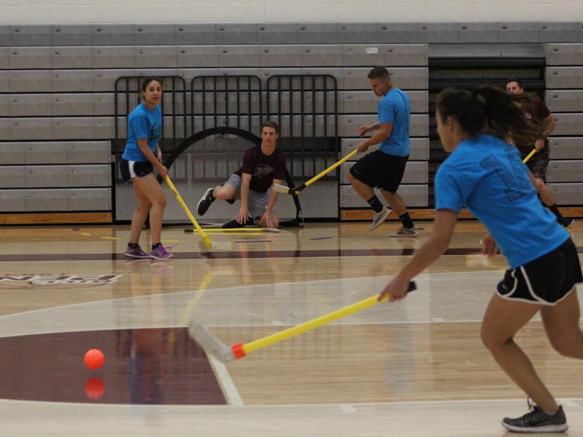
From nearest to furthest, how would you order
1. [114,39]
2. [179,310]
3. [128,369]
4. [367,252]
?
1. [128,369]
2. [179,310]
3. [367,252]
4. [114,39]

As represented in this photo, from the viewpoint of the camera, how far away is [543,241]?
4962 millimetres

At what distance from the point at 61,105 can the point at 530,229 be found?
53.9ft

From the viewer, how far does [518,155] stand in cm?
525

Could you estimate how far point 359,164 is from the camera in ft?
56.0

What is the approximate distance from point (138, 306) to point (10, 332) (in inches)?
57.6

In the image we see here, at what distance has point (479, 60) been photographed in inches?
835

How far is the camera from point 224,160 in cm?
2002

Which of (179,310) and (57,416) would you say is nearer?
(57,416)

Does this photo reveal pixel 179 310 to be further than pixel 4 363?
Yes

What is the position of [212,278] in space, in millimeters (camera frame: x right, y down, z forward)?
(-558, 421, 11732)

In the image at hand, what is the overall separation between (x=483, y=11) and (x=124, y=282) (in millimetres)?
11059

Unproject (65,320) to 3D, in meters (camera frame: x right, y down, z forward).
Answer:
(-1.17, 0.53, 8.63)

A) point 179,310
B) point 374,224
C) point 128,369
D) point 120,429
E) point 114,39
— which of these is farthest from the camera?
point 114,39

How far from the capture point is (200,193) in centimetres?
2000

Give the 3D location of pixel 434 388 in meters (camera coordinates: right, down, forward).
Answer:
(0.52, 0.62, 6.11)

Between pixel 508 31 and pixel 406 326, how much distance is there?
13.5 meters

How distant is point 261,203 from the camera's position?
18.9 meters

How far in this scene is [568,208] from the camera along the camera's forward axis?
2159 centimetres

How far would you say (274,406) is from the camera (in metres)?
5.64

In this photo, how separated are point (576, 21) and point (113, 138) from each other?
6.12 meters

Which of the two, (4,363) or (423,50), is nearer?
(4,363)

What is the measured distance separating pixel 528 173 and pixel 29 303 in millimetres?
4963
